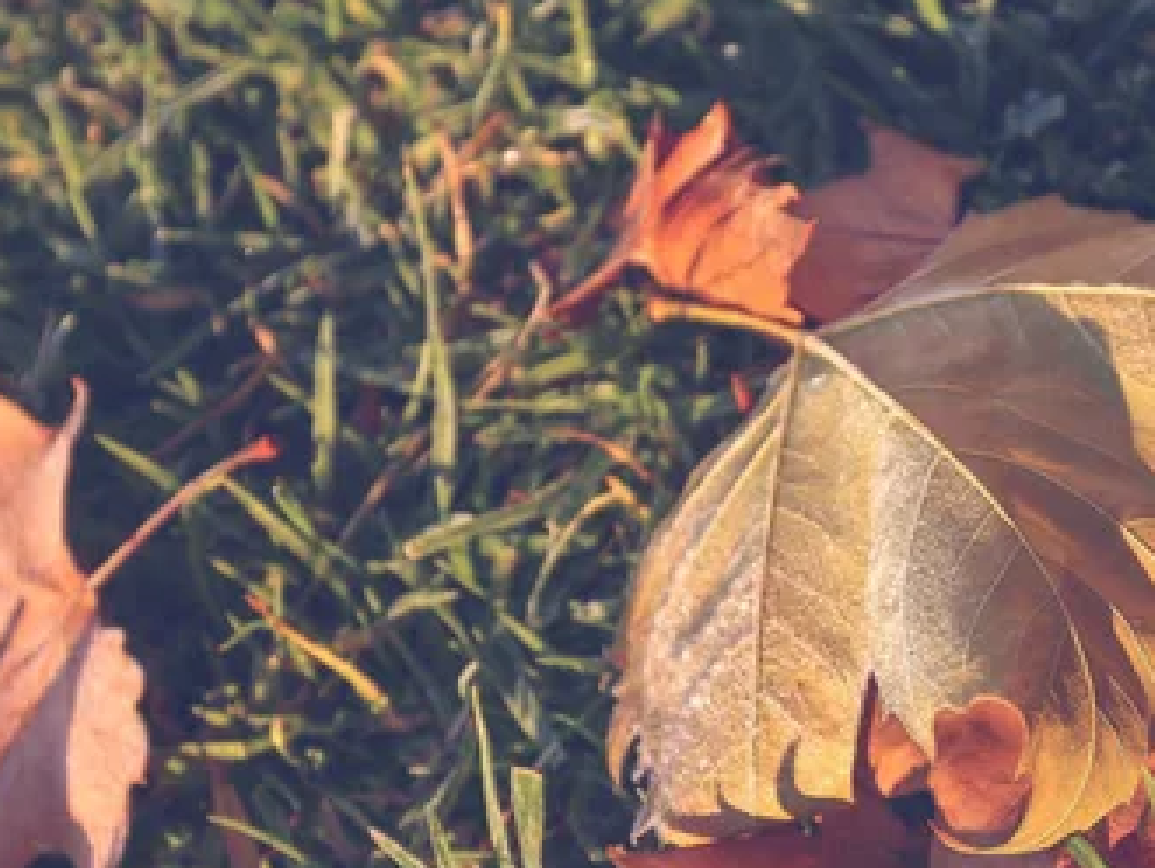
Query: From this photo, how wide is the leaf stem located at (x=180, y=505)? Reply in plain English.
Result: Around 0.3 cm, I'd say.
Query: What's the z-distance of the leaf stem located at (x=180, y=505) from the camera? Reply in plain English.
Result: Looks like 42.1 cm.
